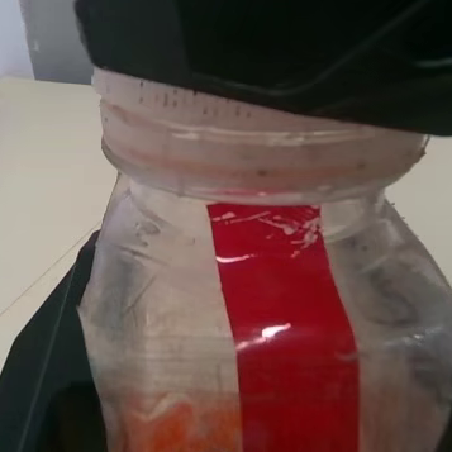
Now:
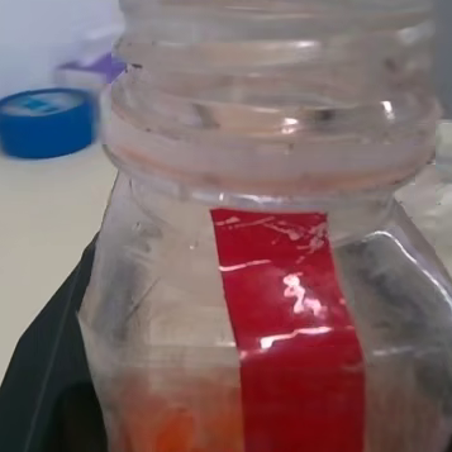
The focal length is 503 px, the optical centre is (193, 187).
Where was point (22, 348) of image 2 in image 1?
on the gripper
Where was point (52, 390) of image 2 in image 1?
on the gripper
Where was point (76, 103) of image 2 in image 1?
out of view
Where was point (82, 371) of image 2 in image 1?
on the gripper
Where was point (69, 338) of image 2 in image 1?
on the gripper
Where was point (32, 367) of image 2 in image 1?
on the gripper
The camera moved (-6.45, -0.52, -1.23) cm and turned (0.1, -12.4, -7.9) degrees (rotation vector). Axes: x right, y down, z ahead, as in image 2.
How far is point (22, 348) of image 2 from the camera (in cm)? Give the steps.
In image 1: it moves with the camera, so can't triangulate
Depth ≈ 6.8 cm
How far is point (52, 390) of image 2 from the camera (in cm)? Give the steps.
In image 1: it moves with the camera, so can't triangulate
Depth ≈ 6.0 cm
